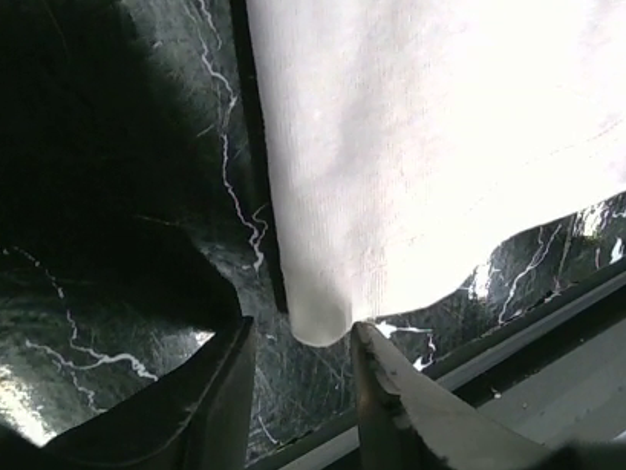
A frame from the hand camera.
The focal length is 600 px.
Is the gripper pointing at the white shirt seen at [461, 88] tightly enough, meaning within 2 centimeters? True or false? false
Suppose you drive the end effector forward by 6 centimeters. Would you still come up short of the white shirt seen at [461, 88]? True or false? false
